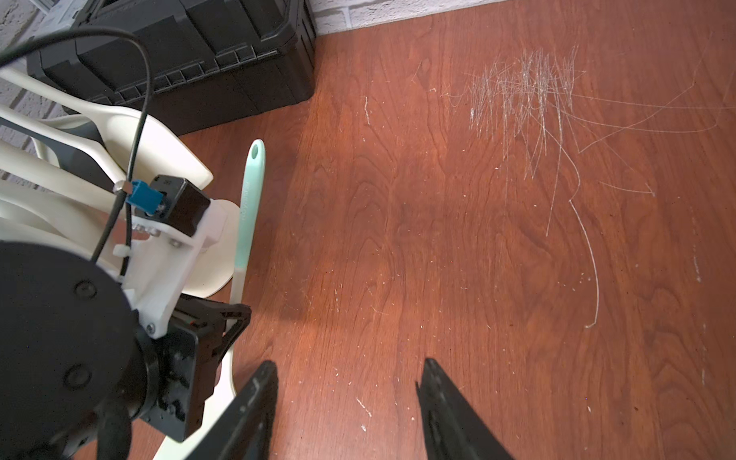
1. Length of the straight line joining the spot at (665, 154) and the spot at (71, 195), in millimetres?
About 559mm.
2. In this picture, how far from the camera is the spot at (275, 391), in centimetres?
It's 10cm away.
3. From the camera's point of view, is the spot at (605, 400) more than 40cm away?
no
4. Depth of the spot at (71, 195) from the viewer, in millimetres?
It's about 219mm away.
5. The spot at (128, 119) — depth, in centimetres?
22cm or so.
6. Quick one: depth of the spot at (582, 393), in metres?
That's 0.23m.
